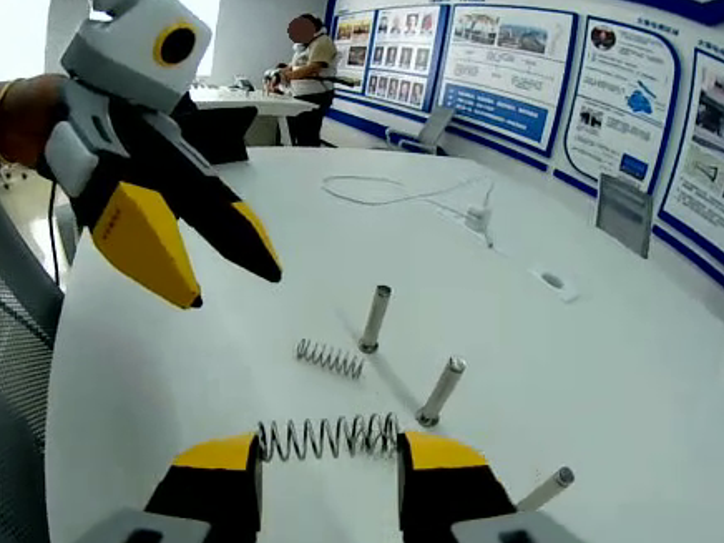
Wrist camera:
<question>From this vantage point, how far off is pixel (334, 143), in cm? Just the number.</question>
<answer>432.2</answer>
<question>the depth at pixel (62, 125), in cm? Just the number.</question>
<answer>8.7</answer>
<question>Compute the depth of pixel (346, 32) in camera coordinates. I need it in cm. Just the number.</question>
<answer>361.8</answer>
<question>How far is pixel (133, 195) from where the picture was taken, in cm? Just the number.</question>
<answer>9.3</answer>
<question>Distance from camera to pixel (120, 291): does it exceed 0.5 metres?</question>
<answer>No.</answer>
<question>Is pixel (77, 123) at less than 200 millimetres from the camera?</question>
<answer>Yes.</answer>
